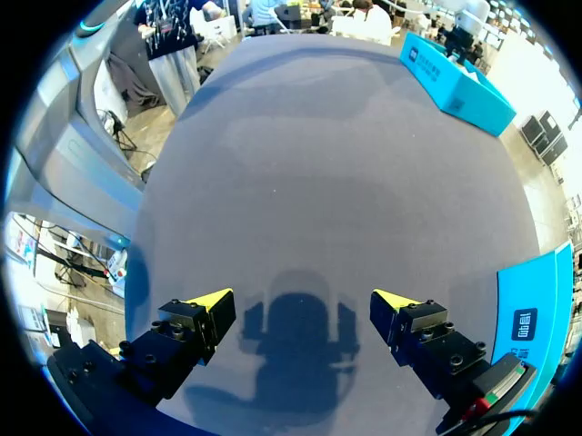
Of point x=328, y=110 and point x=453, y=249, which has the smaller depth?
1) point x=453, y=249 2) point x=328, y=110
1)
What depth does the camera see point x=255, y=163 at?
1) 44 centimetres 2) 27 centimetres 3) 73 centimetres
2)
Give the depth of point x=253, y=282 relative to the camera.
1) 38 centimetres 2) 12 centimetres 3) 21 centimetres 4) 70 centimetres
3)
